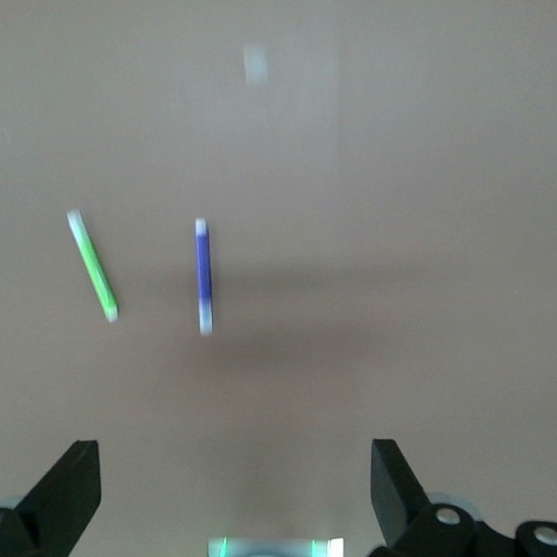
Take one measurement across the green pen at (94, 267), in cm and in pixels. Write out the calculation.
Physical size ≈ 14.3 cm
Opposite edges: (72, 211), (115, 319)
Apparent size = √((115 − 72)² + (319 − 211)²) = 116 px
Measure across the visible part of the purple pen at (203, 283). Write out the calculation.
Physical size ≈ 14.6 cm
Opposite edges: (201, 219), (206, 334)
Apparent size = √((206 − 201)² + (334 − 219)²) = 115 px
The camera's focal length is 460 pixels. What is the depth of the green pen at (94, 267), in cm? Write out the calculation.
Depth = focal length × physical size / apparent size = 460 × 14.3 / 116 = 56.7 cm
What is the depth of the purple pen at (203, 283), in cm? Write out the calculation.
Depth = focal length × physical size / apparent size = 460 × 14.6 / 115 = 58.4 cm
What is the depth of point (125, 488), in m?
0.657
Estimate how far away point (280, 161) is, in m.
0.528
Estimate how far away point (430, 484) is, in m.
0.632
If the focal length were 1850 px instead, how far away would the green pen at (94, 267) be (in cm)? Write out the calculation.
Depth = focal length × physical size / apparent size = 1850 × 14.3 / 116 = 228.1 cm
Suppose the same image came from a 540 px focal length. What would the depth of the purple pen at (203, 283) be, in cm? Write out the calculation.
Depth = focal length × physical size / apparent size = 540 × 14.6 / 115 = 68.6 cm
